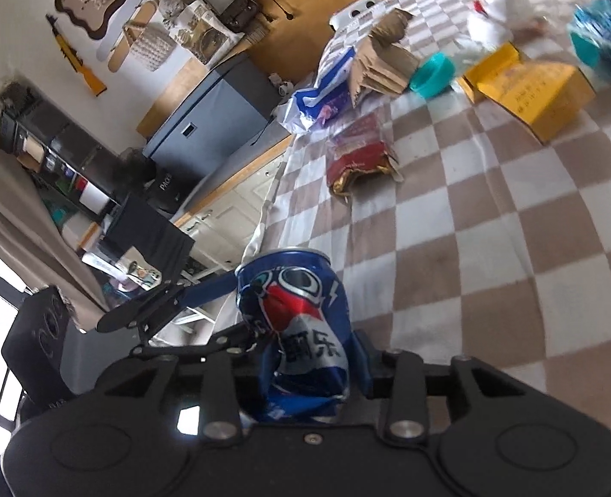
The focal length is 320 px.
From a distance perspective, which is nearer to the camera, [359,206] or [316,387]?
[316,387]

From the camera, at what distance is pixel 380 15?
1.843 feet

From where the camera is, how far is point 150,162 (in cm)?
168.7

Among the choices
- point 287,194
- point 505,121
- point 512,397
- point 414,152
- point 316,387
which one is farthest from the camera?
point 287,194

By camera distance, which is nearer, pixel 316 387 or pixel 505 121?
pixel 316 387

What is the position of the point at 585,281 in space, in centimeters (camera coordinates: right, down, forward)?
(11.6, 1.2, 9.4)

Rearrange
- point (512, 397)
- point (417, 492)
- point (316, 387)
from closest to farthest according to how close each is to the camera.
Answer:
1. point (417, 492)
2. point (512, 397)
3. point (316, 387)

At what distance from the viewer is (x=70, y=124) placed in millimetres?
1530

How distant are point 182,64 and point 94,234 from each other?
1221 millimetres

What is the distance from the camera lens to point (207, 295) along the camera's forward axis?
265 millimetres

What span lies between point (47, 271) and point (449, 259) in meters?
2.257

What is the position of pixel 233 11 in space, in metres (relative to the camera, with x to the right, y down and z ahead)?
(-0.358, -1.150, 1.206)

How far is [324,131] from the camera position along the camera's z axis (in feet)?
1.173

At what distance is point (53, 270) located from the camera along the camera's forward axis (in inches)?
63.39

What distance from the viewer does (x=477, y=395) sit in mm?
63

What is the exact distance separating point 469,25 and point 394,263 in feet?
0.756

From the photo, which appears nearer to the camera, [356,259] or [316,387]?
[316,387]

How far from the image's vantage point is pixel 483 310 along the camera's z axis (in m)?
0.124

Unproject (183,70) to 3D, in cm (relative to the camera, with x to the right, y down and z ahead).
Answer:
(-71.9, -104.1, 156.5)

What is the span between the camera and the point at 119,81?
1617 millimetres

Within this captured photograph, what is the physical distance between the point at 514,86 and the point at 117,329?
328 mm

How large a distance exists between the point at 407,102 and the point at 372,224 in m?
0.150

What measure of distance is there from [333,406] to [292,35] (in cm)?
167.6
